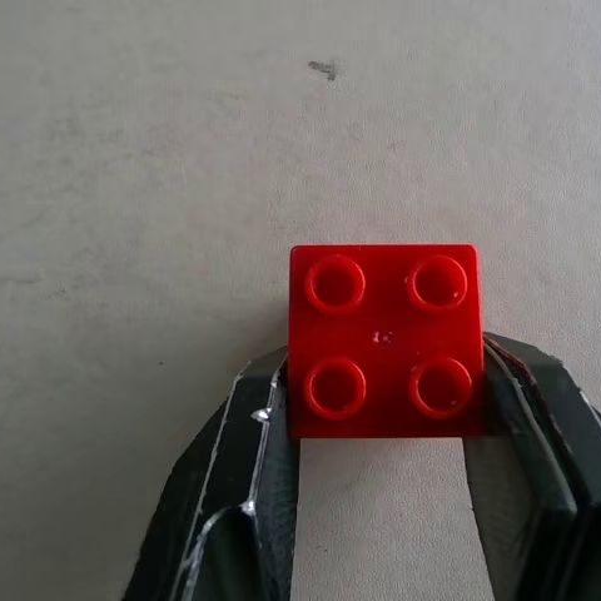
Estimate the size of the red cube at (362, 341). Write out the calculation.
Real size ≈ 3.1 cm
Opposite edges: (289, 342), (481, 340)
Size in the image = √((481 − 289)² + (342 − 340)²) = 192 px
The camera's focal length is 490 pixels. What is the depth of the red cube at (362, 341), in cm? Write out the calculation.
Distance from the camera = focal length × real size / size in the image = 490 × 3.1 / 192 = 7.9 cm
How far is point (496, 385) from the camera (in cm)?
7.4
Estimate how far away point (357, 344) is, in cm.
7.9
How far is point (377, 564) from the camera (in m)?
0.092
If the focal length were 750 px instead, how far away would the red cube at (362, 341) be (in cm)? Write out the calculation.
Distance from the camera = focal length × real size / size in the image = 750 × 3.1 / 192 = 12.1 cm
